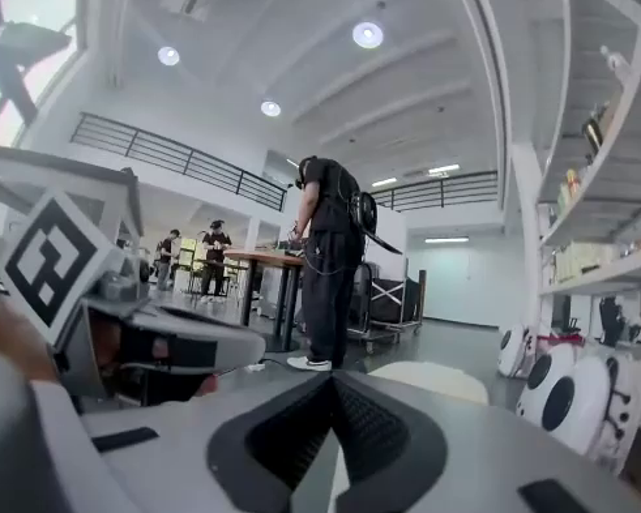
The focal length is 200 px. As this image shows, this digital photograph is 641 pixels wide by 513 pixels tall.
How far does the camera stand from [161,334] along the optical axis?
0.337ft

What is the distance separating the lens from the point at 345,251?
3.937ft

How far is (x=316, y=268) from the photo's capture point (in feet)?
3.94

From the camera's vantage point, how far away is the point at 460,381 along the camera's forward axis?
30.8cm

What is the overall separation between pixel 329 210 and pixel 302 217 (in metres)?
0.19

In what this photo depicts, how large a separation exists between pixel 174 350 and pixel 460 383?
1.567 ft

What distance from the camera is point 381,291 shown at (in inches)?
96.08

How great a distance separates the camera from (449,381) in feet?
1.04

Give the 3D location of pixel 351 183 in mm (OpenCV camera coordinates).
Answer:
(213, -508, 1330)

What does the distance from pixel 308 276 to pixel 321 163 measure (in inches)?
30.03

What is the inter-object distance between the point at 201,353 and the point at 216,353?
11mm

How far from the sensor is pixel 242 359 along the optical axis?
0.452 feet

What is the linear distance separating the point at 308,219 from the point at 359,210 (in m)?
0.34

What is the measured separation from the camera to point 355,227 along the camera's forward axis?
1.25 m

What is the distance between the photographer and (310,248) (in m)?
1.25

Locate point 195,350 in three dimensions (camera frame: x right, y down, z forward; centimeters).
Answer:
(-8.7, 6.2, 11.4)

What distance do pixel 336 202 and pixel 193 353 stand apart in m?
1.20

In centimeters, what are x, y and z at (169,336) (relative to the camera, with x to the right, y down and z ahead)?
(-10.0, 4.9, 10.5)
